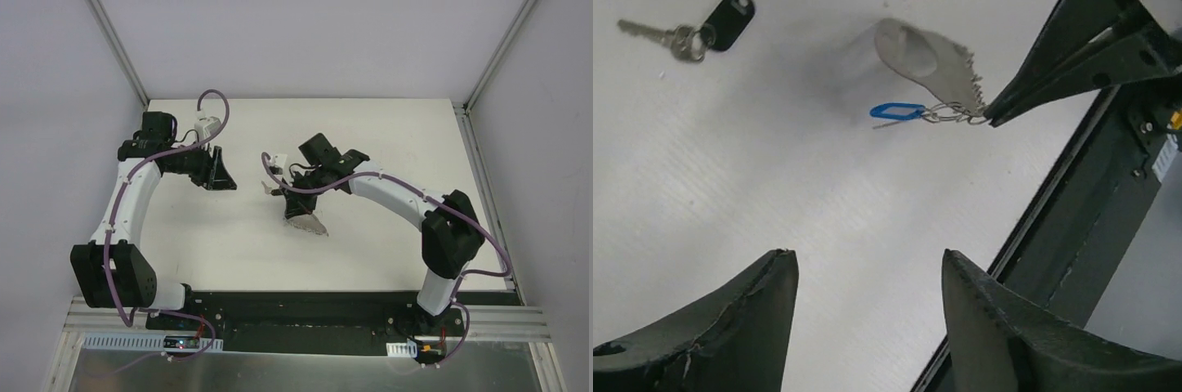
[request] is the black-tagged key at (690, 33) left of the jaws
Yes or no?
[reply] Yes
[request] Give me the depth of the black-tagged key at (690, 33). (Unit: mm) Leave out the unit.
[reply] 311
